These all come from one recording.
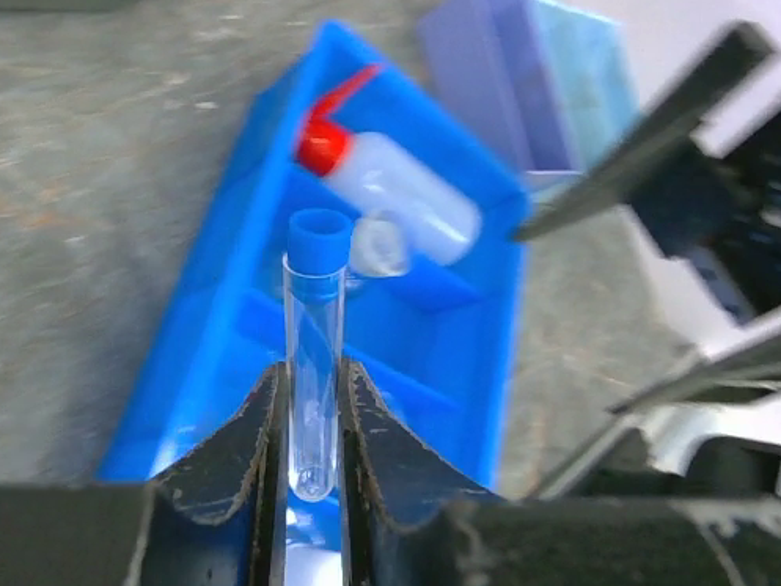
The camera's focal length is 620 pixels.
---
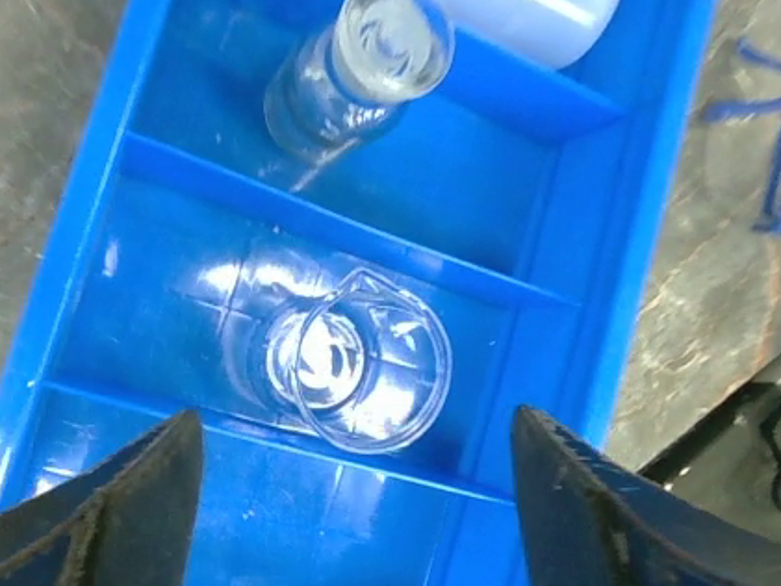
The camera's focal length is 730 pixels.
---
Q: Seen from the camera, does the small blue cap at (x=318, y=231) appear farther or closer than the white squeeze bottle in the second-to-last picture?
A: closer
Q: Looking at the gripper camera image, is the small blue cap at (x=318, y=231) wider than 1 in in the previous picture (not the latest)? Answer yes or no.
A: No
